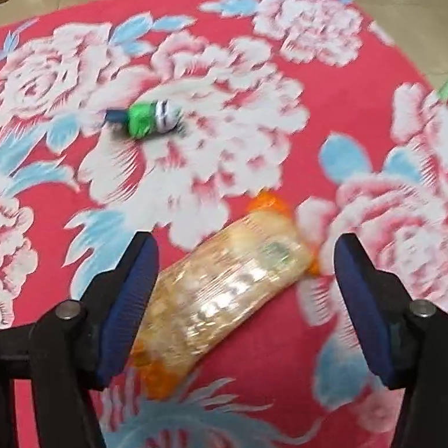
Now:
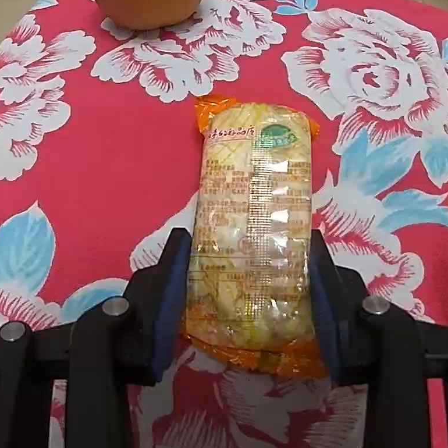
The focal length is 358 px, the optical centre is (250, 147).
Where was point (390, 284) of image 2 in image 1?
[8, 231]
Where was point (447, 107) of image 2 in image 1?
[88, 86]
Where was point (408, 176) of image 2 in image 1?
[32, 153]
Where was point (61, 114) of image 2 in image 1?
out of view
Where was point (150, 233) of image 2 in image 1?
out of view
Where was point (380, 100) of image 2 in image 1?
[32, 104]
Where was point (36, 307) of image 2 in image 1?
out of view
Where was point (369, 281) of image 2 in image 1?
out of view
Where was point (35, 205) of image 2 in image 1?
out of view
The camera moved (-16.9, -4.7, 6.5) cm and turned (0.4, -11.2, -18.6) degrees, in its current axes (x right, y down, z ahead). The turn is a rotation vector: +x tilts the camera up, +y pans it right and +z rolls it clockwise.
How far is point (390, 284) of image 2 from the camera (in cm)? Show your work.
In image 1: (8, 231)
Lens distortion: too large to triangulate
Depth: about 12.7 cm
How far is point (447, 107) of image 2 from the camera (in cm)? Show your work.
In image 1: (88, 86)
Lens distortion: too large to triangulate
Depth: about 19.4 cm
